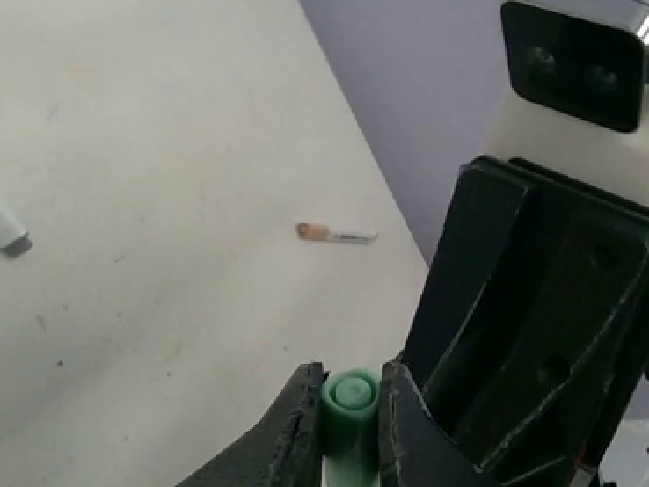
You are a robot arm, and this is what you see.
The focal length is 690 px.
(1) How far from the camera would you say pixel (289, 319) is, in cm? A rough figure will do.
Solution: 49 centimetres
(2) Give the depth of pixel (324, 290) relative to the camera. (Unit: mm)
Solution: 545 millimetres
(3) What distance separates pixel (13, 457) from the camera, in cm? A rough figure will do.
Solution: 29 centimetres
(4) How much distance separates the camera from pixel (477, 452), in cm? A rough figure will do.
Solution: 18 centimetres
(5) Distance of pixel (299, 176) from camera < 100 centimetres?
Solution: yes
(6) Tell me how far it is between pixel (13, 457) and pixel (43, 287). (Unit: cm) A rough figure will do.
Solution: 8 centimetres
